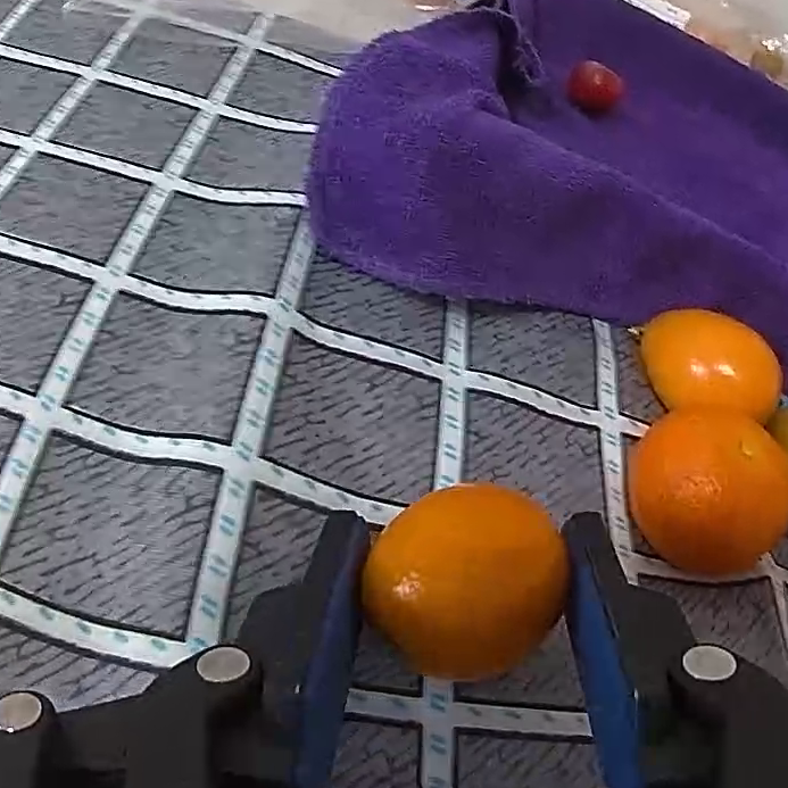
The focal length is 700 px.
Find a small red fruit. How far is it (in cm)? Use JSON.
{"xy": [597, 85], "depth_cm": 26.5}
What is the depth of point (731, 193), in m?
0.280
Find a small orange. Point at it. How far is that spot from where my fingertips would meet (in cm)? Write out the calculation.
Where the fingertips would meet: pixel (461, 534), depth ≈ 13.1 cm
Small orange: pixel (464, 578), depth ≈ 9.8 cm
Forward = object depth − fingertip depth = 9.8 − 13.1 = -3.3 cm
Right of the fingertips ≈ 0.0 cm
Down from the fingertips ≈ -0.2 cm
Distance = √(forward² + right² + down²) = √((-3.3)² + 0.0² + (-0.2)²) = 3.3 cm
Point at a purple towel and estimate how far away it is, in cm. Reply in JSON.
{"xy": [458, 177], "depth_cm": 15.9}
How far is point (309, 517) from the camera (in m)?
0.124
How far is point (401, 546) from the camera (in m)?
0.103
